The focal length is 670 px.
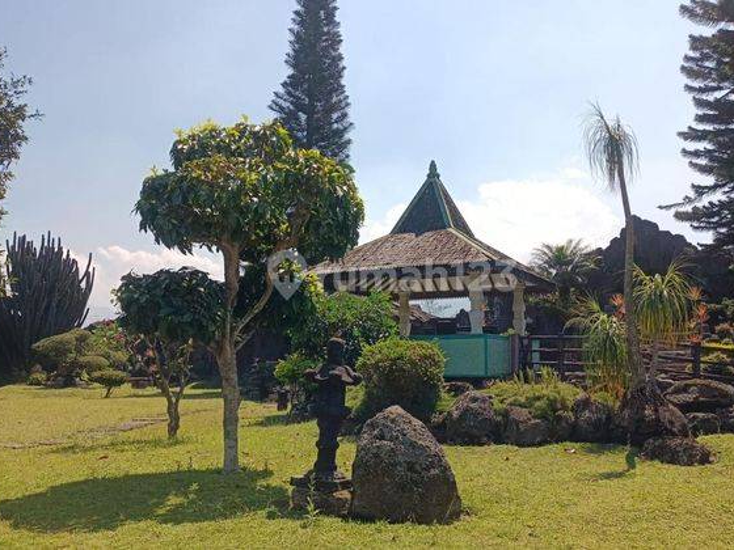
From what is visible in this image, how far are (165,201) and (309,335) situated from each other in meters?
7.39

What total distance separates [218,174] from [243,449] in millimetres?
4686

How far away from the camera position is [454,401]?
38.9 feet

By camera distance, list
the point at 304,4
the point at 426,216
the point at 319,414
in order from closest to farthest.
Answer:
the point at 319,414
the point at 426,216
the point at 304,4

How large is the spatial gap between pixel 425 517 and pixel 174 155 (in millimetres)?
5720

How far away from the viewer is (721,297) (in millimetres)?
28101

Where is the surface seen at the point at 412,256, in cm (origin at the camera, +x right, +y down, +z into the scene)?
(109, -46, 1624)

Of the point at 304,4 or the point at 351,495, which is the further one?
the point at 304,4

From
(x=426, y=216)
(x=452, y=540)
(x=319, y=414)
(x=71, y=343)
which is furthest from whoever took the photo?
(x=71, y=343)

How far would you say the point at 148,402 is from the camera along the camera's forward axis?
19.7 metres

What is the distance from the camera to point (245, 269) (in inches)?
371

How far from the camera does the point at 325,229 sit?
8.57m

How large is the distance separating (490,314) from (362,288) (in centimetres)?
1119

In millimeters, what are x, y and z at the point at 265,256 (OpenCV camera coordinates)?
(-1404, -264, 9410)

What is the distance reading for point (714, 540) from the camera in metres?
5.44

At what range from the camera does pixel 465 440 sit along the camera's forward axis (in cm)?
1063

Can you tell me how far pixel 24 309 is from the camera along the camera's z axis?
30475mm

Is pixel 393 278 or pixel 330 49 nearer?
pixel 393 278

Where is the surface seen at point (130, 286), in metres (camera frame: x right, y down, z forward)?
(-2.87, 0.14, 8.32)

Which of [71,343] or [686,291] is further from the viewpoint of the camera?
[71,343]

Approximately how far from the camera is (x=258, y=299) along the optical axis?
30.9ft

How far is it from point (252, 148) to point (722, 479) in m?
7.02

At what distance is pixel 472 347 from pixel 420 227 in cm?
588
